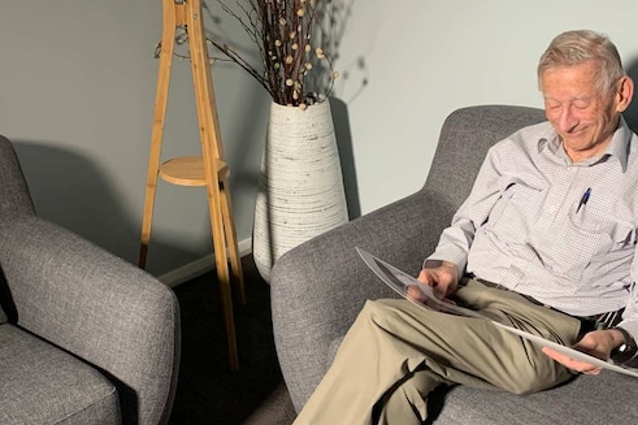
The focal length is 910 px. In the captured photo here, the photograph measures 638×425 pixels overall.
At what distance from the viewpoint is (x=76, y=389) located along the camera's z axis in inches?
74.8

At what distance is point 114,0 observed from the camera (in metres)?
2.75

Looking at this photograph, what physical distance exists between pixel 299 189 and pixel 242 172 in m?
0.50

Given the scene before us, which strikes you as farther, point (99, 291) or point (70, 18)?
point (70, 18)

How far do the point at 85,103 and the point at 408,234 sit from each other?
3.63 feet

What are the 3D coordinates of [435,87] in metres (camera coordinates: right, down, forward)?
(0.36, -0.39, 2.87)

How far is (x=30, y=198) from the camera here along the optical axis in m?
2.40

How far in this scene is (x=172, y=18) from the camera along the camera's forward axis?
2475 millimetres

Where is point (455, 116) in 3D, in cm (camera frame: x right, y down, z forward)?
(37, -26, 252)

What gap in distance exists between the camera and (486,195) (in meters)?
2.28

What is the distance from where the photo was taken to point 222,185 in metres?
2.72

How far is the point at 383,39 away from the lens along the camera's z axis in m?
2.96

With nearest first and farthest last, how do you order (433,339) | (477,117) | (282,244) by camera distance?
1. (433,339)
2. (477,117)
3. (282,244)

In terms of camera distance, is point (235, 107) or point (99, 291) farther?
point (235, 107)

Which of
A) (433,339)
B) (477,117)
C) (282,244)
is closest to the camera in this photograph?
(433,339)

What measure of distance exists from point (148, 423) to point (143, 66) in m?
1.28

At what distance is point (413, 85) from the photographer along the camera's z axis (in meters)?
2.93

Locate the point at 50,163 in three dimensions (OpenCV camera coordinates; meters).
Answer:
(-0.83, -0.15, 2.74)

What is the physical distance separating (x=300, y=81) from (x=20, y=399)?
142cm

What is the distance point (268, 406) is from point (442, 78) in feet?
3.68

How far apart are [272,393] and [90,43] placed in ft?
3.87

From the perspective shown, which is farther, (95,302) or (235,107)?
(235,107)

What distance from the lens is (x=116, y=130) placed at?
2.89 meters
